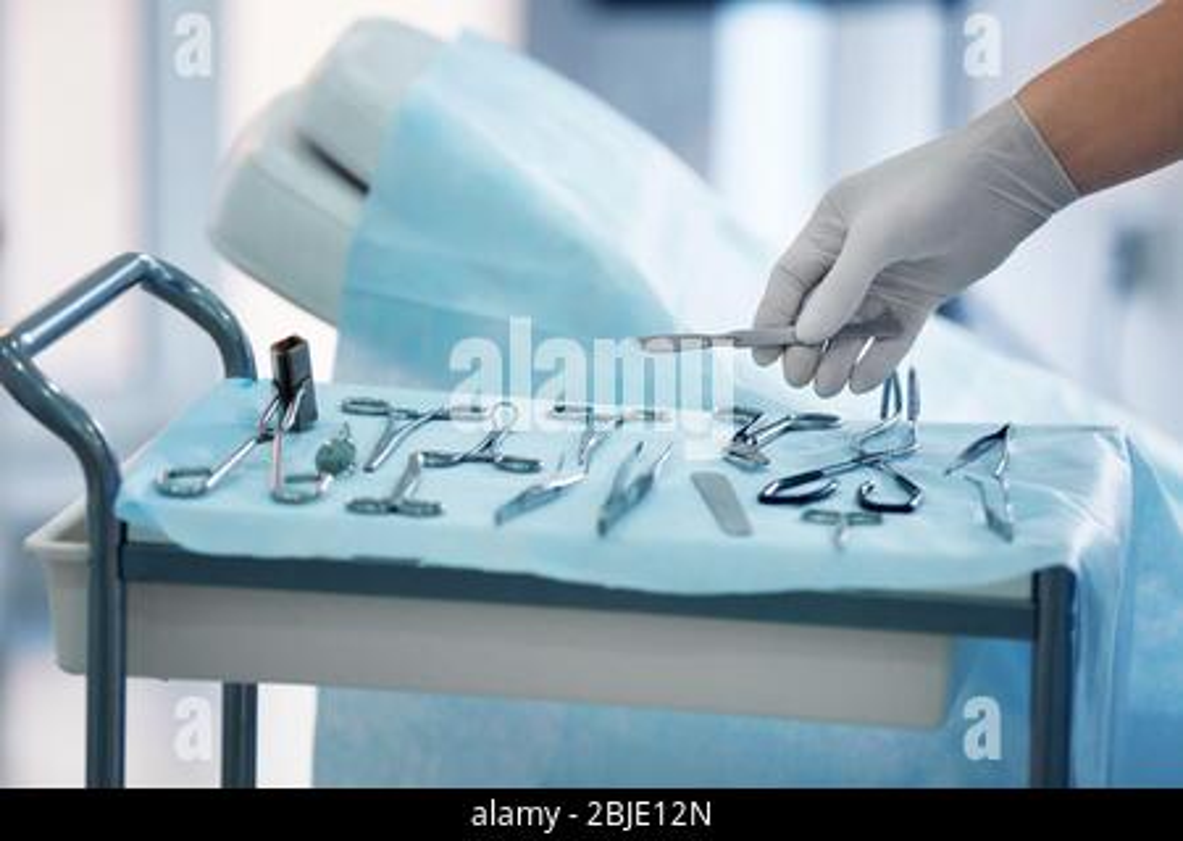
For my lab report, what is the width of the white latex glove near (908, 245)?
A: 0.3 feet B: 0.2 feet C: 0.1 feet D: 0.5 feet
A
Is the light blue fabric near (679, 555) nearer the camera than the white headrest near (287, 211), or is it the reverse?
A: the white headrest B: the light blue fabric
B
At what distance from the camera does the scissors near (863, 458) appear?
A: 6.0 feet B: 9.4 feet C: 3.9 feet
A
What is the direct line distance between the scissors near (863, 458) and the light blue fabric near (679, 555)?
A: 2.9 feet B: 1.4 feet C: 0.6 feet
C
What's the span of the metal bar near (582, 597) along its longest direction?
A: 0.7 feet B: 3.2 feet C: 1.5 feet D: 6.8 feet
C
